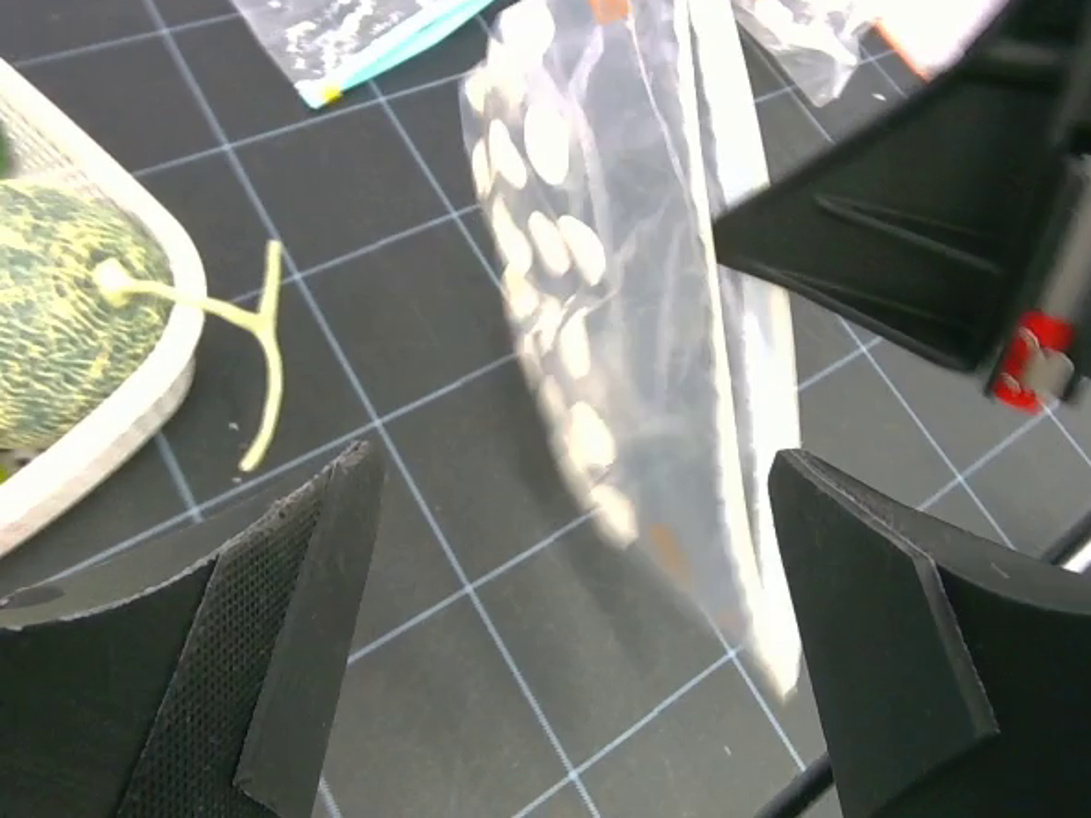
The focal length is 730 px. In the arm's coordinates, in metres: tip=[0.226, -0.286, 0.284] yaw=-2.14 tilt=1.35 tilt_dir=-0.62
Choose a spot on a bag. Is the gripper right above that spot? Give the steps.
Bag: pixel (563, 281)
Going straight down, the gripper lands at: (477, 635)
Offset right in the picture: about 0.011 m
Offset up in the picture: about 0.101 m
Picture right, in the arm's axes = (cos(yaw), sin(yaw)) = (cos(-2.14), sin(-2.14)) = (-0.539, -0.842)
Picture up, in the arm's axes = (-sin(yaw), cos(yaw)) = (0.842, -0.539)
Move = offset right * picture right + offset up * picture up = 0.011 * (-0.539, -0.842) + 0.101 * (0.842, -0.539) = (0.079, -0.064) m
New position = tip + move = (0.226, -0.286) + (0.079, -0.064) = (0.305, -0.350) m
Distance to move = sqrt(0.079^2 + (-0.064)^2) = 0.102 m
Lined up (within 0.02 m)? 0.102 >= 0.02, so no
